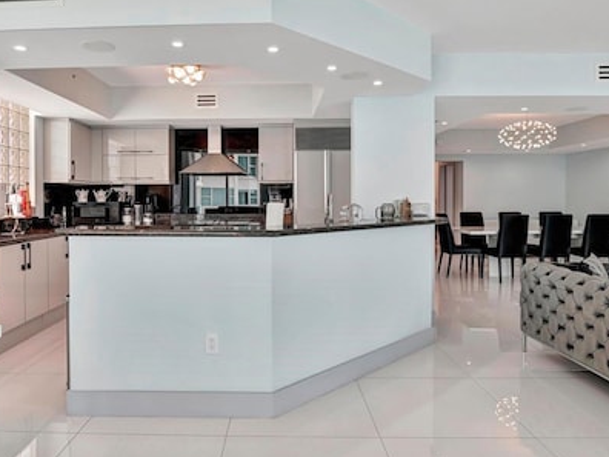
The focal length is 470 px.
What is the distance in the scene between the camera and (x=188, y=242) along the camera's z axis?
2.67 m

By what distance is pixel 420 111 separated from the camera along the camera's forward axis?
16.0ft

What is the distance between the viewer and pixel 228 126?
6.43 metres

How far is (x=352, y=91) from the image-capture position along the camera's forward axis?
15.0 ft

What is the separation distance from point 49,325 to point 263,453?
3215 mm

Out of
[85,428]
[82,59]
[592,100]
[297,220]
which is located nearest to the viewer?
[85,428]

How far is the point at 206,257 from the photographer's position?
2.67 metres

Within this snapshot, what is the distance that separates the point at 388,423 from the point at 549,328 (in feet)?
5.61

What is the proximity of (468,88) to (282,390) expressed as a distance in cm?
362

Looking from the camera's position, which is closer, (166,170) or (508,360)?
(508,360)

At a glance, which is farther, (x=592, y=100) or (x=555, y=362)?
(x=592, y=100)

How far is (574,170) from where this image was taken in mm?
11049

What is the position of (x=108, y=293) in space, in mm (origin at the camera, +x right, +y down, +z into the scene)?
(-1154, 379, 2633)

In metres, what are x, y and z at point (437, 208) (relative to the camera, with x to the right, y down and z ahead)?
(3.26, -0.52, 12.12)

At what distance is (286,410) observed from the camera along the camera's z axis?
2.80 m

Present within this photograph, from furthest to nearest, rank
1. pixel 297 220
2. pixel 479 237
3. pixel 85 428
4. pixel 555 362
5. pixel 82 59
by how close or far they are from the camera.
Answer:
pixel 479 237 > pixel 297 220 > pixel 555 362 > pixel 82 59 > pixel 85 428

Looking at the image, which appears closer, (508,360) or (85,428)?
(85,428)

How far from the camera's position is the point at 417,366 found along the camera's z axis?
12.1ft

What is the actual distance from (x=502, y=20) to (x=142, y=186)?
15.8ft

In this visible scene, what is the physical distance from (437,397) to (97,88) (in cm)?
486

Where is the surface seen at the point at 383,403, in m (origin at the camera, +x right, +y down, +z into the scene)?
(0.47, 1.07, 2.99)

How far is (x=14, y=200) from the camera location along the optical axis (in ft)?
15.5

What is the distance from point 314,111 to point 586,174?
7.78m
